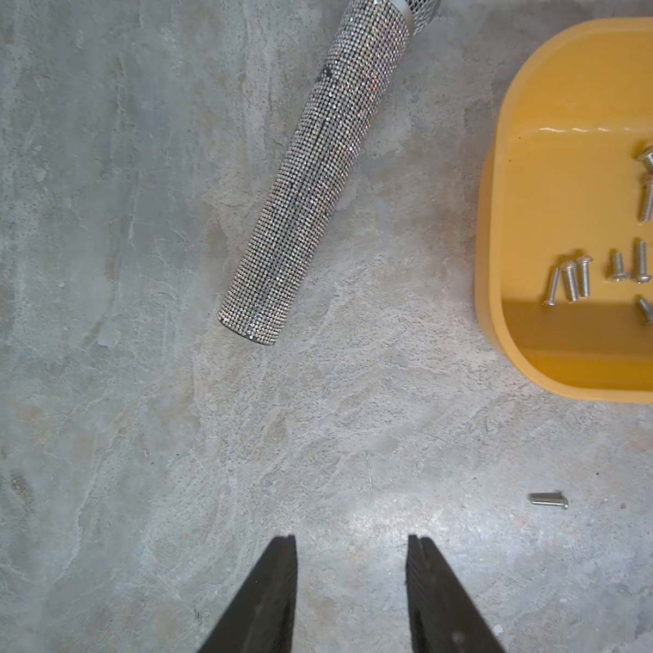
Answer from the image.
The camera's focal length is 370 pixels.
How much farther forward along the gripper's pointing direction is the small silver screw @ (652,182) than the fingertips, in cm?
About 17.7 cm, forward only.
The small silver screw @ (652,182) — how much sideways and how much up or down to line up, in cm?
The move is 18.1 cm to the right and 6.7 cm up.
